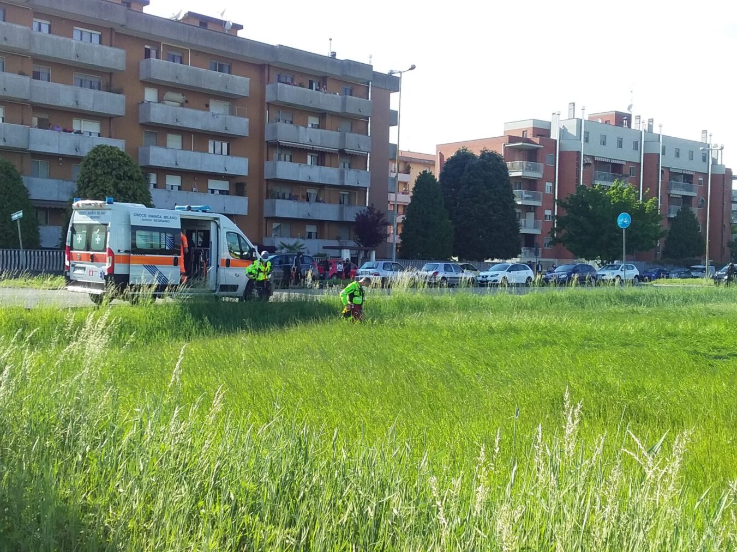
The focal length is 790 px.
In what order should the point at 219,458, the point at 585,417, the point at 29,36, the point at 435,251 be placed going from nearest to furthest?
the point at 219,458 < the point at 585,417 < the point at 29,36 < the point at 435,251

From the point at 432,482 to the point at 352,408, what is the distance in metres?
3.76

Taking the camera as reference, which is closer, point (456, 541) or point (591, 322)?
point (456, 541)

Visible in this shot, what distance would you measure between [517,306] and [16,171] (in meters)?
26.8

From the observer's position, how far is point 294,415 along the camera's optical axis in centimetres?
615

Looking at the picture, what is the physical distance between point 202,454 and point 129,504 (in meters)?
0.55

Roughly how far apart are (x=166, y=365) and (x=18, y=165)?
117 feet

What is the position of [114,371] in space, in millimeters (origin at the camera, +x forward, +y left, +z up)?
(8926, 2871, -1087)

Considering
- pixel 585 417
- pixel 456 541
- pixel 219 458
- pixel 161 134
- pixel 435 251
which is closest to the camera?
pixel 456 541

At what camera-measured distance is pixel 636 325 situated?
1514 centimetres

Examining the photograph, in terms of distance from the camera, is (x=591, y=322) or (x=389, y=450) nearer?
(x=389, y=450)

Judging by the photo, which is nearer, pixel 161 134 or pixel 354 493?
pixel 354 493

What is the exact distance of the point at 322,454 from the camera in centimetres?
491

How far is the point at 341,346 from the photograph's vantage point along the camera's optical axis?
1166 cm

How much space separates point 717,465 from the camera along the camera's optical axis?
18.5 feet

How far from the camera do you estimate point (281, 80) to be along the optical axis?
54418 mm

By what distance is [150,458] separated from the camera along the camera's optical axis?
453cm

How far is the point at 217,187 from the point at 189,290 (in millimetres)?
33686

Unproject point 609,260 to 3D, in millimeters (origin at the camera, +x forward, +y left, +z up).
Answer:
(57849, -17445, 1106)

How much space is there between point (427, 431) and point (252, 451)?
2.04 m

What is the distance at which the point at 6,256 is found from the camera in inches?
1354

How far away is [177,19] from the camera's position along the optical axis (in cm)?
5169

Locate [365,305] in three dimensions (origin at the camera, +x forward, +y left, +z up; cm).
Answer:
(1849, 7, -69)
